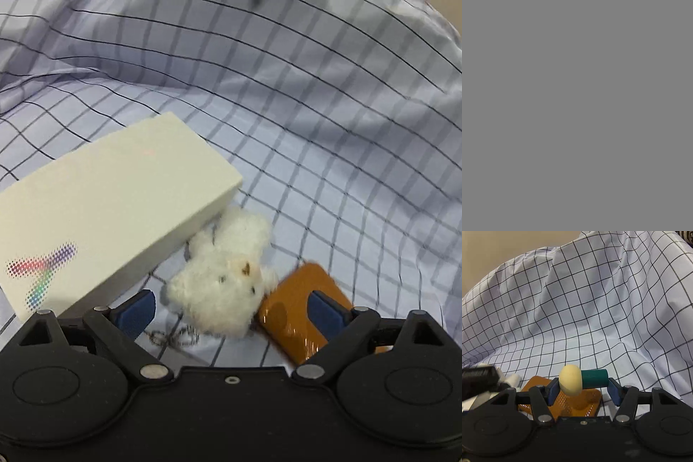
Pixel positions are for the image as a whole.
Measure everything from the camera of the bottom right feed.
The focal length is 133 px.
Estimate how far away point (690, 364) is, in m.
0.15
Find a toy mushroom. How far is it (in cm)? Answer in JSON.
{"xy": [581, 382], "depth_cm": 12.3}
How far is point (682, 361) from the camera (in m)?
0.17
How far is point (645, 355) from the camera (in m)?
0.25
